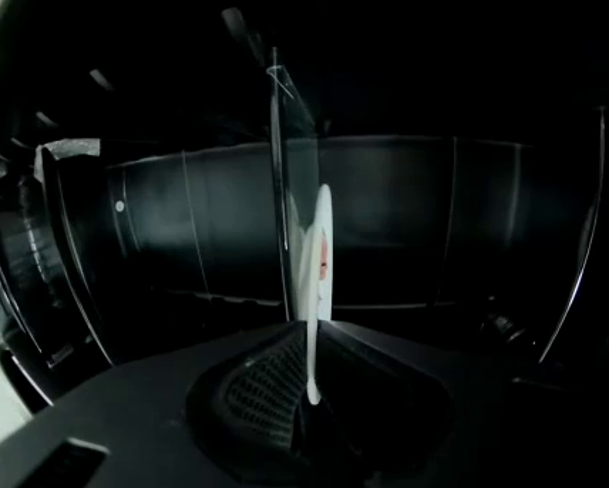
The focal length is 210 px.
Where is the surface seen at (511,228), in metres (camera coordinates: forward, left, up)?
(0.275, -0.347, 0.017)

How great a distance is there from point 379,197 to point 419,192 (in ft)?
0.201

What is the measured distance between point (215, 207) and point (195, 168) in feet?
0.242

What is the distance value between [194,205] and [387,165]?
32.3cm

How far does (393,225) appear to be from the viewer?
0.313 m

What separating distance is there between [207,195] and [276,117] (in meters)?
0.282

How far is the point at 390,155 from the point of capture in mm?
279

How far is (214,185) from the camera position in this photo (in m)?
0.330

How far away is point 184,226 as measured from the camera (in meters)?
0.364

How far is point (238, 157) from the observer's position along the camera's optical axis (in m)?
0.308

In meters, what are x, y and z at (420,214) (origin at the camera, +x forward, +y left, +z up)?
(0.300, -0.177, 0.043)

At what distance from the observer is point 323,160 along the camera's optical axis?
0.296 meters

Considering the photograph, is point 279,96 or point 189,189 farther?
point 189,189

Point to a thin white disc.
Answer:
(320, 242)

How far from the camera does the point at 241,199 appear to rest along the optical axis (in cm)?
33.1

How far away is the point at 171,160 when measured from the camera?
32.4cm

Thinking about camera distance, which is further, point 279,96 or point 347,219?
point 347,219

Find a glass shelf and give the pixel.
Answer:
(282, 195)
